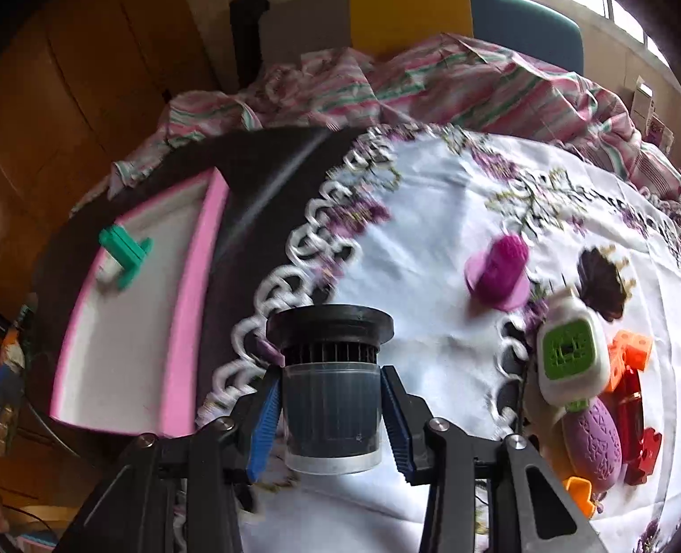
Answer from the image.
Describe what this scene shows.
A black gripper holds a clear container with a black top over a dark table partly covered by a white cloth with flowers on it. A pink-edged tray with a small green and white object in it is on the left, and a cluster of colourful small objects is on the right. A striped cloth lies rumpled along the far side of the table.
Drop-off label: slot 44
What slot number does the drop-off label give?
Slot 44
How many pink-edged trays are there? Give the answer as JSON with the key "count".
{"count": 1}
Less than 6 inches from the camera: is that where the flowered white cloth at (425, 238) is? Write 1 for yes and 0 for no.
0
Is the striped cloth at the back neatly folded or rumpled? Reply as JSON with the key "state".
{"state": "rumpled"}
